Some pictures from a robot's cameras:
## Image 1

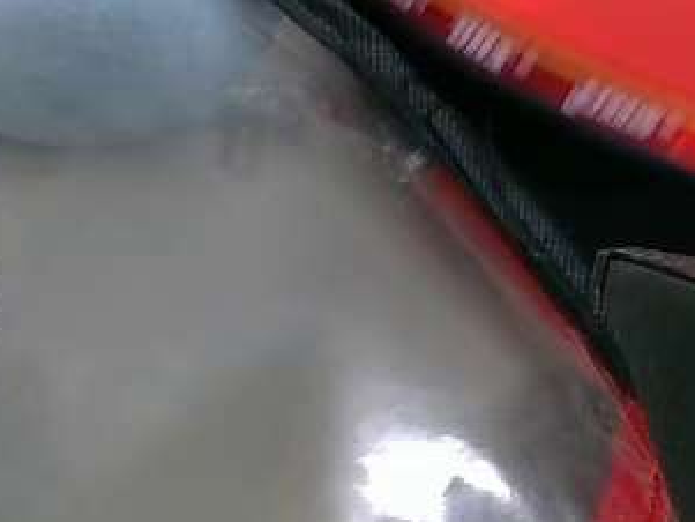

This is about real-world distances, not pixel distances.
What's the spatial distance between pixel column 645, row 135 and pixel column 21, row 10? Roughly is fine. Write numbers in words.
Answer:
eleven centimetres
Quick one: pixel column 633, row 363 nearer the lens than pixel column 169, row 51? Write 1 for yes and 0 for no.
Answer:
1
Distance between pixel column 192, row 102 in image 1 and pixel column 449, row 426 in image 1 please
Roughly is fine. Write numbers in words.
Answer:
eight centimetres
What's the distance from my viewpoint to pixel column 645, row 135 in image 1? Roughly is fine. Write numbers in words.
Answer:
sixteen centimetres
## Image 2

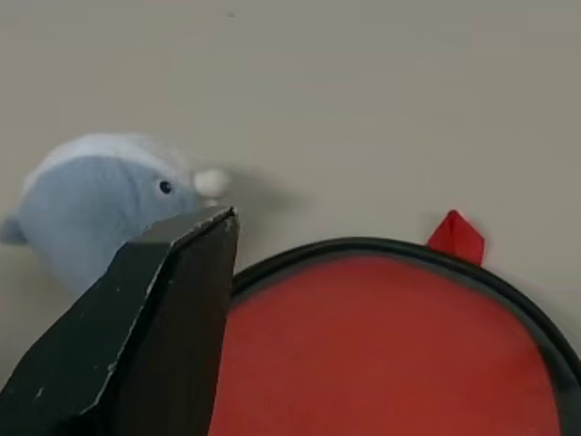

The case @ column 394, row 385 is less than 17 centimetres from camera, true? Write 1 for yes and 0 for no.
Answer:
0
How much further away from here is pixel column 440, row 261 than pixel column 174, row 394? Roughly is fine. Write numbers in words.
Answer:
nineteen centimetres
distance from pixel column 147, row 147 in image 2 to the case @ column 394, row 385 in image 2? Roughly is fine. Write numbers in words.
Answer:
fourteen centimetres
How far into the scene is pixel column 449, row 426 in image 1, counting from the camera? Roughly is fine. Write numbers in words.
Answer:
seventeen centimetres
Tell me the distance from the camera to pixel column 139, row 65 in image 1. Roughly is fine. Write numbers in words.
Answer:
sixteen centimetres
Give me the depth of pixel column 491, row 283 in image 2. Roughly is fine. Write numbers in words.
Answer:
twenty-six centimetres
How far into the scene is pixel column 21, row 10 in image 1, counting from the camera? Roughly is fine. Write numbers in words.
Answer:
fifteen centimetres
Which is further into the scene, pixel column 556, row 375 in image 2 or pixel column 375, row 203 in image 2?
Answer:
pixel column 375, row 203 in image 2
